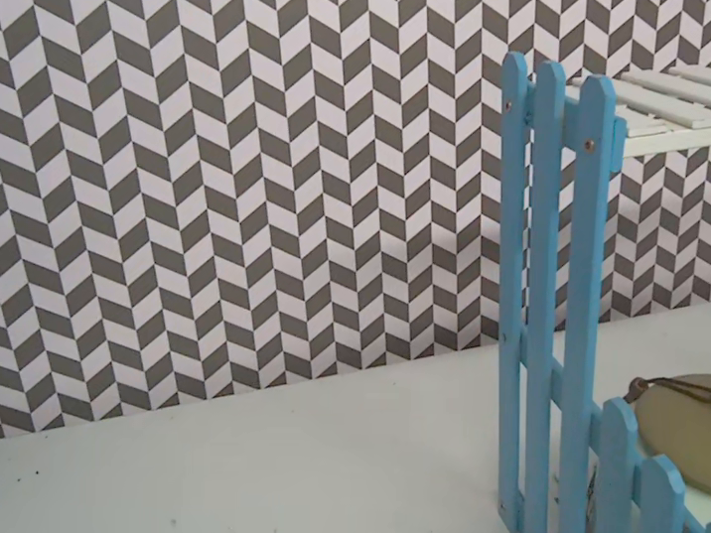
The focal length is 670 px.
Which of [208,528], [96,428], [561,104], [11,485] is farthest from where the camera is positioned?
[96,428]

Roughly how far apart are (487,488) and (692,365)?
0.825 feet

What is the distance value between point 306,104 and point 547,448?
1.061 ft

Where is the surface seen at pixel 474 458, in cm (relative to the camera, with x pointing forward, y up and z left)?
(53.2, -13.8, -9.3)

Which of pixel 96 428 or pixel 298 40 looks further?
pixel 96 428

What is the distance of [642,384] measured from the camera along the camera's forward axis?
1.356ft

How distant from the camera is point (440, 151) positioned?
1.998ft

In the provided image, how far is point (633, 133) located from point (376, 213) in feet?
1.136

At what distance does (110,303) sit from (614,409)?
443 mm

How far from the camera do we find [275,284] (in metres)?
0.624

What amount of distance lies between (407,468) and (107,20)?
40.0 cm

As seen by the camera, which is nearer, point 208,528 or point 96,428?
point 208,528

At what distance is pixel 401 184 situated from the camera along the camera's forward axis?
613 mm

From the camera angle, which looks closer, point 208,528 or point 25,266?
point 208,528

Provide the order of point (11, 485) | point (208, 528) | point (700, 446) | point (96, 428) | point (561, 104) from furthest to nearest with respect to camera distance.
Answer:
point (96, 428)
point (11, 485)
point (208, 528)
point (700, 446)
point (561, 104)

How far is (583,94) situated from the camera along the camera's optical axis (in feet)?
0.959

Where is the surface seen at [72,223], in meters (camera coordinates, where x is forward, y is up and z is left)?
(0.563, 0.034, 0.240)

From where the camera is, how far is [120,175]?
555 millimetres

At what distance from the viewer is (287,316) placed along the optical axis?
0.639 metres

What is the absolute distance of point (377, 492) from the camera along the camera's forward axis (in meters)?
0.505

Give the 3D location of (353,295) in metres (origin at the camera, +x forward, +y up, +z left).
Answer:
(0.646, -0.025, 0.001)

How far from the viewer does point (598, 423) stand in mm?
332

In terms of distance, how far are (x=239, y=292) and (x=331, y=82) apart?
19.9cm
